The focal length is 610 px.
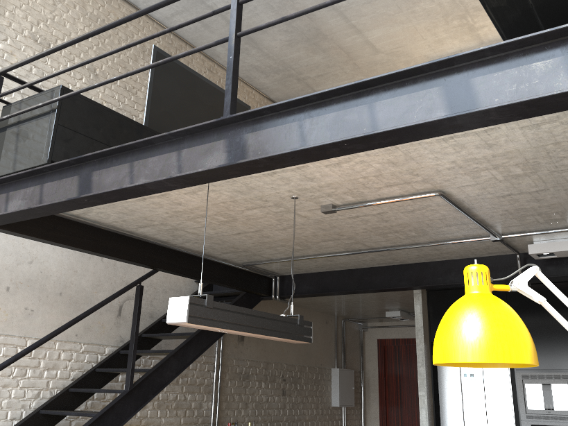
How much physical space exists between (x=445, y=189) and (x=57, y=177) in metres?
2.20

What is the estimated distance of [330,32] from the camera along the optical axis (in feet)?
23.0

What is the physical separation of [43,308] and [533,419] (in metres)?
4.47

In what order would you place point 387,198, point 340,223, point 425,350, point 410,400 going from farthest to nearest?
point 410,400 → point 425,350 → point 340,223 → point 387,198

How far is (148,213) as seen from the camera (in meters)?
4.23

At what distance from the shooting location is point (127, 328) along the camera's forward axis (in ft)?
19.7

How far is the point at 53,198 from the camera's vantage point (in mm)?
3398

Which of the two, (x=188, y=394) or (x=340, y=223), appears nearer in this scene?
(x=340, y=223)

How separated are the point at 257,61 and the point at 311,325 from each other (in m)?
4.83

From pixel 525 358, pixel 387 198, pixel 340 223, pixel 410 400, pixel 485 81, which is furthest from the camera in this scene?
pixel 410 400

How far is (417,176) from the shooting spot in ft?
11.0

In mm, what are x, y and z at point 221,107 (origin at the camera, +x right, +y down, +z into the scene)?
(-563, -946, 5472)

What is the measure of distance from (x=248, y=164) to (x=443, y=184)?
4.45 feet

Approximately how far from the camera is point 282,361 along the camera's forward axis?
8124mm

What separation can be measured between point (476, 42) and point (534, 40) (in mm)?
5476

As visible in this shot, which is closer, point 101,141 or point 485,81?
point 485,81

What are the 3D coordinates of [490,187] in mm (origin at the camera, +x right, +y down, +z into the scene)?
(1182, -146, 3511)

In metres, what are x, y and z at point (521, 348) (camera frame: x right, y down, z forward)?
(0.44, 0.25, 1.17)

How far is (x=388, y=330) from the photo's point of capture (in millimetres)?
9961

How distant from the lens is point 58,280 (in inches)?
213

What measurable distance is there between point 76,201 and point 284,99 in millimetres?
5813

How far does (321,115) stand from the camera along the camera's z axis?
2.51 meters
